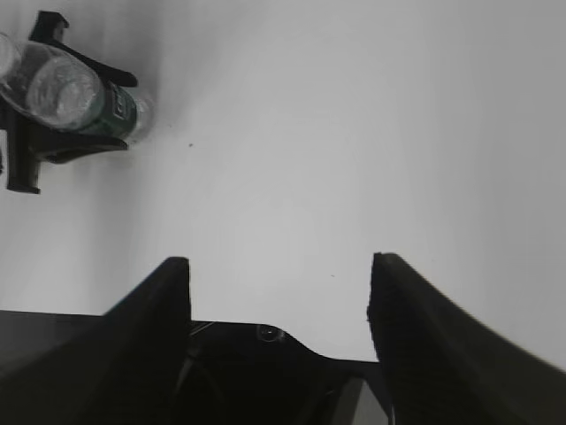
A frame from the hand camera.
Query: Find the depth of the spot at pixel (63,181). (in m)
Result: Estimated at 0.453 m.
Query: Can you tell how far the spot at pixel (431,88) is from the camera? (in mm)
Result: Close to 366 mm.
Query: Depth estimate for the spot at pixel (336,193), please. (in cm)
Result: It's roughly 37.8 cm from the lens.
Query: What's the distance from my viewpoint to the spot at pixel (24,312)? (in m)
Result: The camera is 0.465 m from the spot at pixel (24,312).
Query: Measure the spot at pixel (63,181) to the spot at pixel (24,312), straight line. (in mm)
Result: approx 147 mm
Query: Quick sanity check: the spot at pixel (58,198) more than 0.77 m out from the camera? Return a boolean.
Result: False
